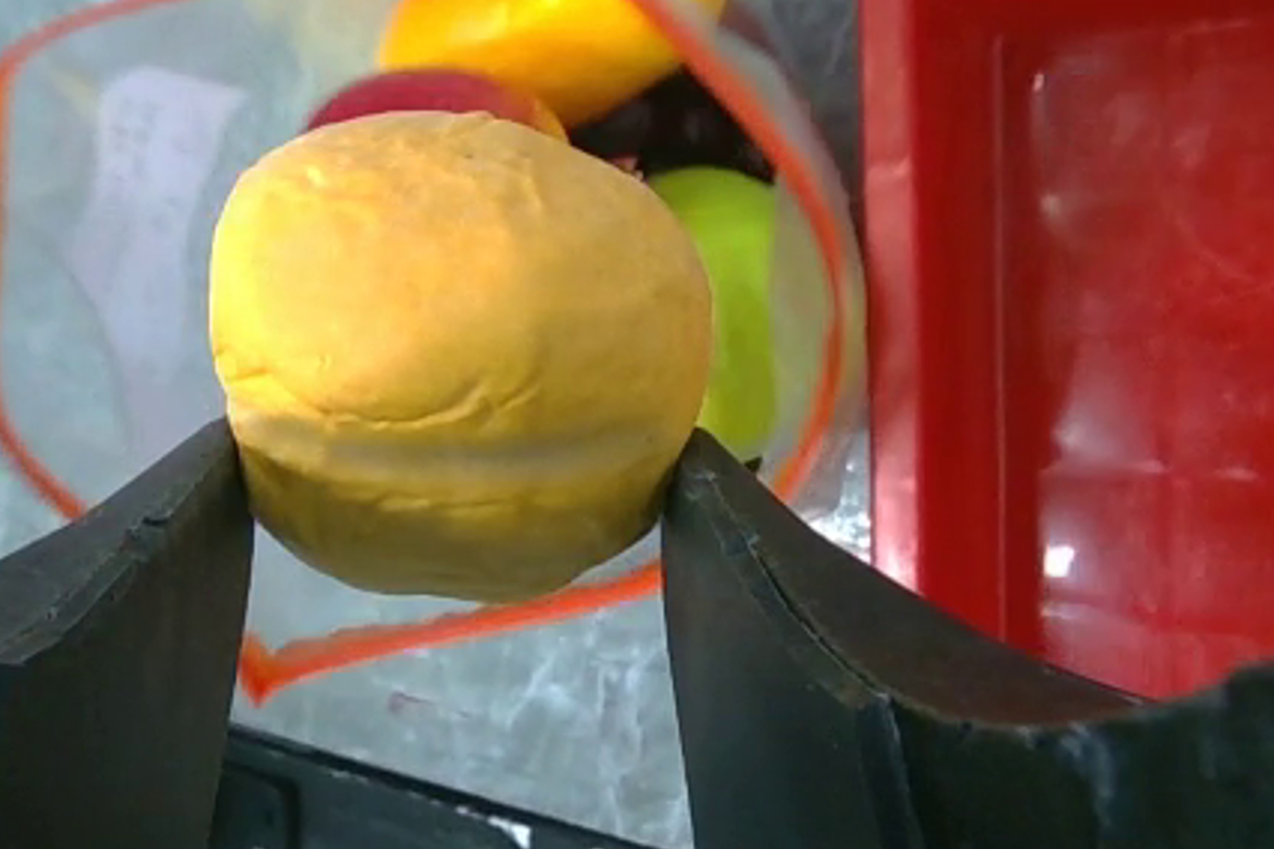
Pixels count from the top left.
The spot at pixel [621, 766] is 0.0 centimetres above the counter.
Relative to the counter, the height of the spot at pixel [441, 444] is 27.4 centimetres.
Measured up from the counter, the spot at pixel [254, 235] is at 27.7 centimetres.
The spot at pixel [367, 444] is 27.7 centimetres above the counter.
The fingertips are 25.0 centimetres off the counter.
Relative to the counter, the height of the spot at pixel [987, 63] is 2.2 centimetres.
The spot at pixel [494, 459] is 27.1 centimetres above the counter.
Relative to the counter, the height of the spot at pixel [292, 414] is 27.9 centimetres.
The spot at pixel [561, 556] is 26.2 centimetres above the counter.
